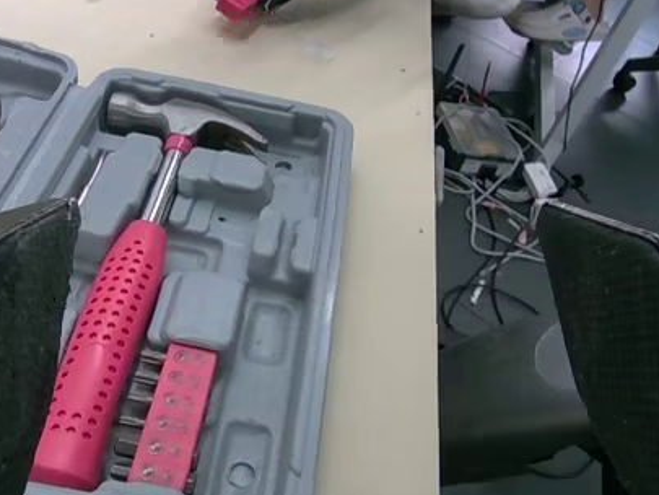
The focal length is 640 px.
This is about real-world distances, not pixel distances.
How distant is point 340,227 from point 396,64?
0.559 ft

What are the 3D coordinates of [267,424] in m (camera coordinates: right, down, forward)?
(-0.021, 0.058, 0.208)

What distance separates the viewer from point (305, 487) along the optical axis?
0.594ft

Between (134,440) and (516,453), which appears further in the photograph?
(516,453)

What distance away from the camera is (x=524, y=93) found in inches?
55.85

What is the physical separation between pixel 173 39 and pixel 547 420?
0.321 meters

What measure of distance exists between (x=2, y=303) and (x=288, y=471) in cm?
13.5

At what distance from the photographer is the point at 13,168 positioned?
23.6 cm

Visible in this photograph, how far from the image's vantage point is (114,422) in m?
0.189

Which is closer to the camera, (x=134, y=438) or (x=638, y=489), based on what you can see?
(x=638, y=489)

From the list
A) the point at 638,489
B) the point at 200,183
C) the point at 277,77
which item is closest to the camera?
the point at 638,489

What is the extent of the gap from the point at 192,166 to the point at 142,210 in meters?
0.029

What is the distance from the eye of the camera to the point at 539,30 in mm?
1277

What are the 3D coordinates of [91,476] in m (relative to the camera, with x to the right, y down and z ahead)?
(-0.067, 0.064, 0.171)

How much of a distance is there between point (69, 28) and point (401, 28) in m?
0.204

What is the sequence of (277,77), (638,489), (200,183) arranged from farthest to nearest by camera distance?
(277,77) > (200,183) > (638,489)

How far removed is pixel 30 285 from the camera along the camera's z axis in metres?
0.075

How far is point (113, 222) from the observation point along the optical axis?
0.230 meters

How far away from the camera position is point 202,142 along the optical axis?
0.280 meters

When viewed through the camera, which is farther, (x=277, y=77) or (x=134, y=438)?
(x=277, y=77)

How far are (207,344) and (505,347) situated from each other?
10.97 inches

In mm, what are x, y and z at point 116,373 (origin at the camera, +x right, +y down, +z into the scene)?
(-67, 39, 193)

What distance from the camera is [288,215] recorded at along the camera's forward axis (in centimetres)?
26.6
